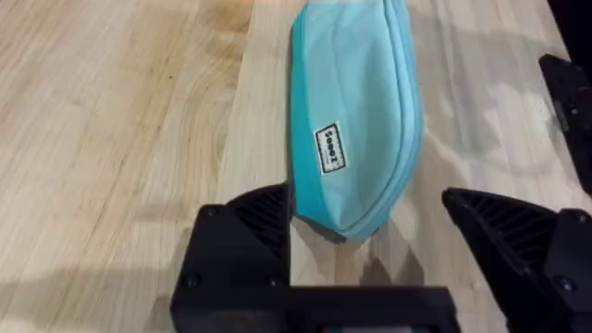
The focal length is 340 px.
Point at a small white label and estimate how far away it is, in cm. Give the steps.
Position in the image: (329, 143)
Opposite edges: (325, 126), (334, 170)
Size in pixels = √((334 - 325)² + (170 - 126)²) = 45 px
Real size ≈ 3.2 cm
Distance = focal length · real size / size in pixels = 340 · 3.2 / 45 = 24.2 cm
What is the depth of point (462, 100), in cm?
36.5
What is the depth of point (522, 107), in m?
0.395
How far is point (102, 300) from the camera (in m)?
0.187
